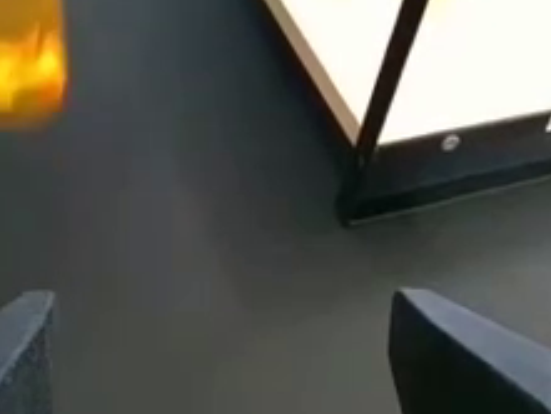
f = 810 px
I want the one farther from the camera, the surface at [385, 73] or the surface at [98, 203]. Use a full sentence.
Of the pair the surface at [385, 73] and the surface at [98, 203], the one farther out is the surface at [98, 203].
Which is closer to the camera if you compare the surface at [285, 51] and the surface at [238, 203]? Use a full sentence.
Between the surface at [285, 51] and the surface at [238, 203], the lens is nearest to the surface at [238, 203].
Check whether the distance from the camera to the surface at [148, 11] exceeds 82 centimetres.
no
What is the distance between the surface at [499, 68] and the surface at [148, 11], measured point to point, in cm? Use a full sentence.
Taking depth into account, the surface at [499, 68] and the surface at [148, 11] are 17.5 centimetres apart.
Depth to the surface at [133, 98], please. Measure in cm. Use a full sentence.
The distance between the lens and the surface at [133, 98] is 36.7 centimetres.
